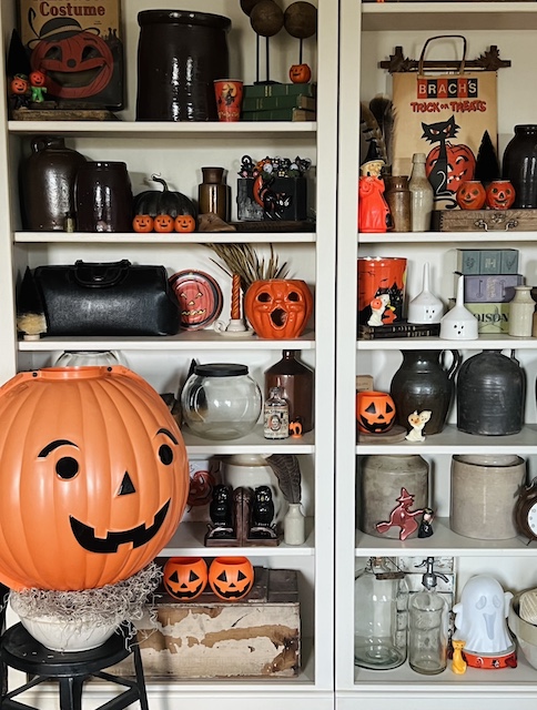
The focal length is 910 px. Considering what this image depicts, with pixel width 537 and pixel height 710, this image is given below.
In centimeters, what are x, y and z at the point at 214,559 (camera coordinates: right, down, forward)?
(-17, 63, 282)

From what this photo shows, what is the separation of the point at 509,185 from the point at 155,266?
1.07 metres

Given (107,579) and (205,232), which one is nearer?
(107,579)

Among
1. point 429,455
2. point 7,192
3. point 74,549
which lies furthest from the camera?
point 429,455

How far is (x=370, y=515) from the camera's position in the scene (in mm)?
2781

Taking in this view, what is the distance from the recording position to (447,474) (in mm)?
3002

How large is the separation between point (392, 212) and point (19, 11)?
1269 millimetres

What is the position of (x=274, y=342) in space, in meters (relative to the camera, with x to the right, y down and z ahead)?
(0.02, -0.04, 2.62)

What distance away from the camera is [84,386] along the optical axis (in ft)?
7.25

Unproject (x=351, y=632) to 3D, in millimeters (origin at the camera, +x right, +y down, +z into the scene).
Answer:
(243, 817, 2680)

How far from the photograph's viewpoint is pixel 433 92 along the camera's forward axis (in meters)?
2.80

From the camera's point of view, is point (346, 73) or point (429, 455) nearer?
point (346, 73)

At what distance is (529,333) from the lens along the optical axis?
269 centimetres

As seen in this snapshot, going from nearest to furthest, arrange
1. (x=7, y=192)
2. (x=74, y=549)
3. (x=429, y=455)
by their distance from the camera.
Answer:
(x=74, y=549)
(x=7, y=192)
(x=429, y=455)

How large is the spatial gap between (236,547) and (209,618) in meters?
0.23

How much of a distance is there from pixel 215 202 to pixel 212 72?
375mm

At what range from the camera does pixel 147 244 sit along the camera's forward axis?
2.90 metres

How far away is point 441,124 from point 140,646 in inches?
71.8

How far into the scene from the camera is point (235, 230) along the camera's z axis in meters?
2.67

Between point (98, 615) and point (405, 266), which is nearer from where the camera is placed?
point (98, 615)

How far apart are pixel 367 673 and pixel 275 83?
1.79 m

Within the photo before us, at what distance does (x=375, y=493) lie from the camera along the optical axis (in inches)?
109

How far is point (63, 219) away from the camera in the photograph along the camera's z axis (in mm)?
2680
